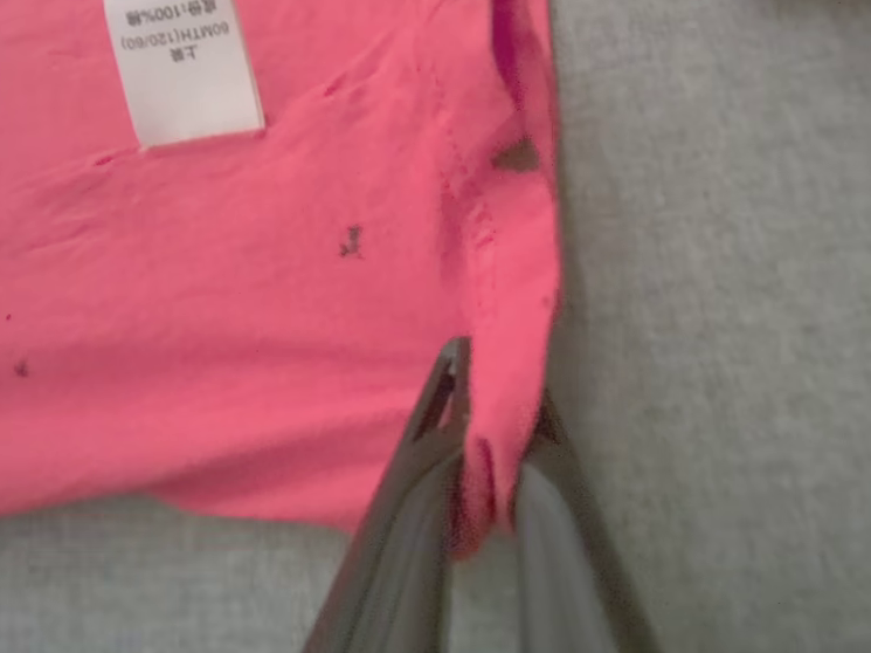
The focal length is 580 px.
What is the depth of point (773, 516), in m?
0.088
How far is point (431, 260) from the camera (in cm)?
10.8
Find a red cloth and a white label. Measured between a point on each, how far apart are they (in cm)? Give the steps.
Red cloth: at (60, 317), depth ≈ 11.9 cm
White label: at (174, 22), depth ≈ 11.4 cm
Offset in the image plane ≈ 6.5 cm
Depth offset = 11.9 - 11.4 = 0.5 cm
Distance = sqrt(offset in the image plane^2 + depth offset^2) = sqrt(6.5^2 + 0.5^2) = 6.5 cm
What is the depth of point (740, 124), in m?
0.107
